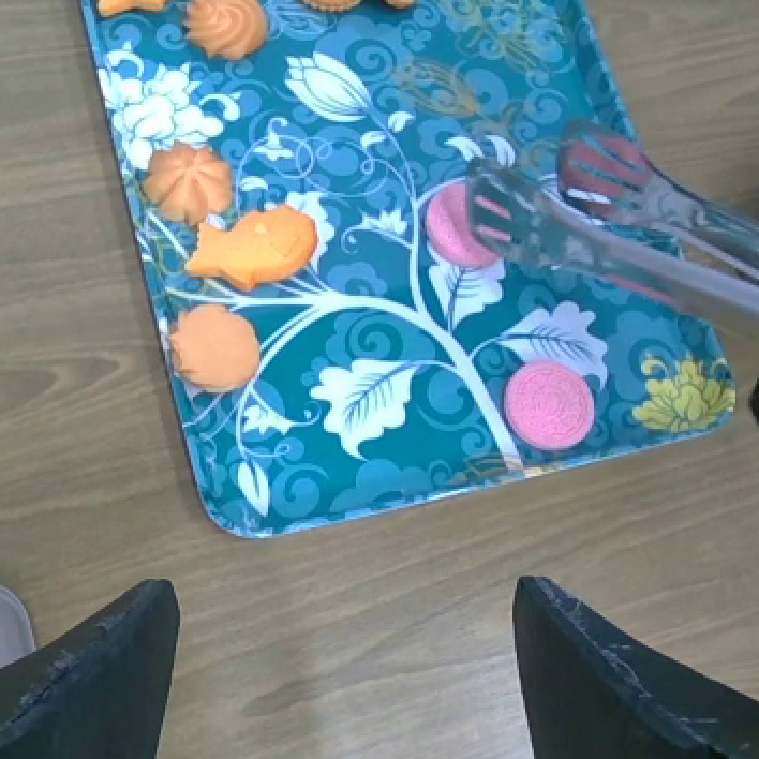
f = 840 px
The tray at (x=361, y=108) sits 42.5cm from the camera.
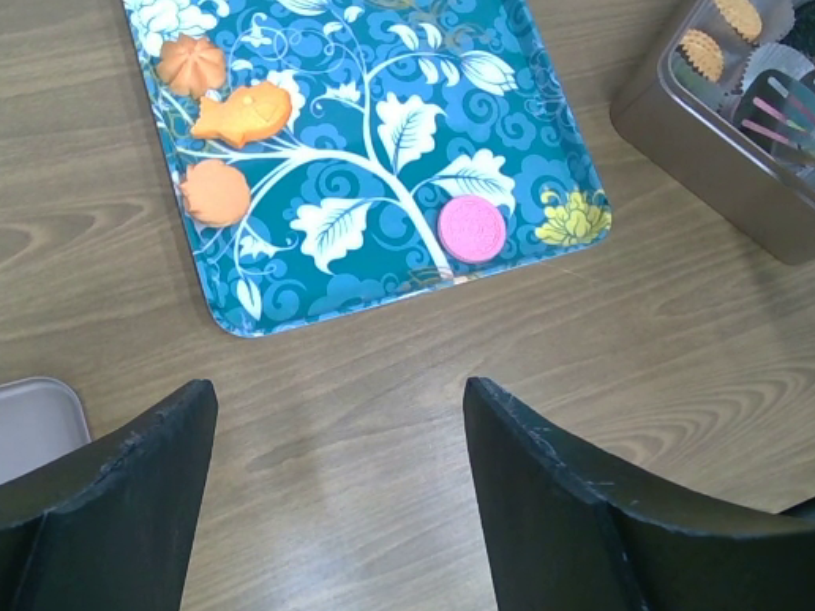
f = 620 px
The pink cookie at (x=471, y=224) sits 38.5cm from the camera.
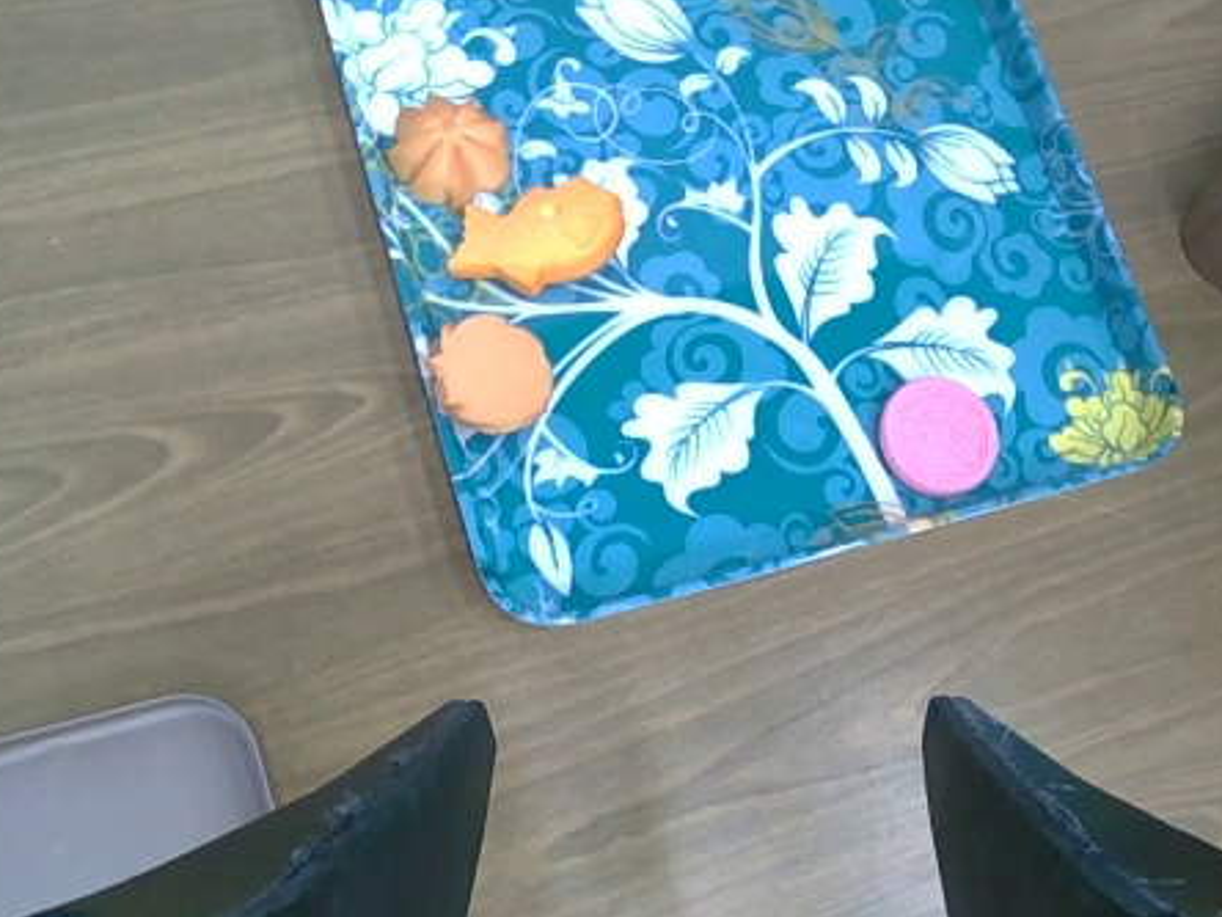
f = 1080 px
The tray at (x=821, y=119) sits 41.1cm from the camera.
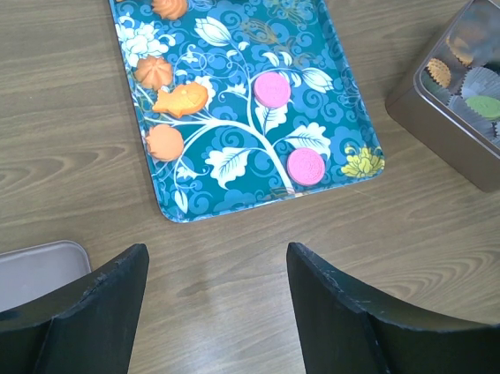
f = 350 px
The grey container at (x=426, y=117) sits 40.1cm from the camera.
